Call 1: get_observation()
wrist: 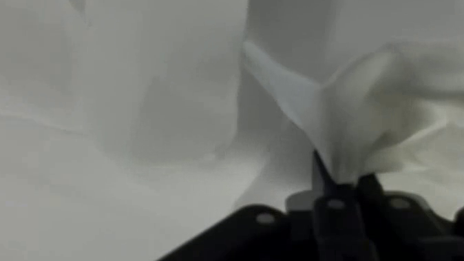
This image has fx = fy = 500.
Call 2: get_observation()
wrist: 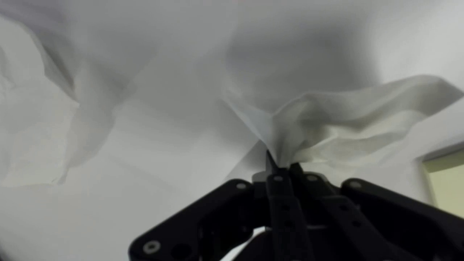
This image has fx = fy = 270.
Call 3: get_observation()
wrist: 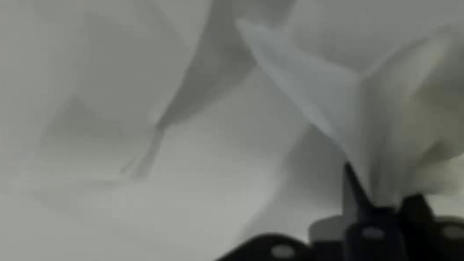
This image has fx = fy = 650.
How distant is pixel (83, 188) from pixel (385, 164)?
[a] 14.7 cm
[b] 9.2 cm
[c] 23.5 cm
[b]
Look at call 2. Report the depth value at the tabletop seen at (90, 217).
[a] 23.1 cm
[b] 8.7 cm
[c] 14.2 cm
[a]
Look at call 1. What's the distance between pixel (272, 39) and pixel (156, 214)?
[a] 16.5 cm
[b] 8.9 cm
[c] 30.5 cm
[b]
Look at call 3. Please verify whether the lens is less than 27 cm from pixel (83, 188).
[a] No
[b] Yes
[b]
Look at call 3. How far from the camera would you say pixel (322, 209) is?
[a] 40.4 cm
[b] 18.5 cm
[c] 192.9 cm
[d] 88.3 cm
[b]
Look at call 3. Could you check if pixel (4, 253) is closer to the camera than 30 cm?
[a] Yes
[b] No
[a]
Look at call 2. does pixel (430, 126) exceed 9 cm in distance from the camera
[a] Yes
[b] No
[a]
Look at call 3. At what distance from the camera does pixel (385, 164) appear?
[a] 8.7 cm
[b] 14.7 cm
[b]
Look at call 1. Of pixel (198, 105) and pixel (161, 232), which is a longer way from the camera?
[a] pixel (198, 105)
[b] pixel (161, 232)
[b]
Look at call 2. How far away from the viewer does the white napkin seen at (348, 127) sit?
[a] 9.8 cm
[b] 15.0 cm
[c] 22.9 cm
[b]
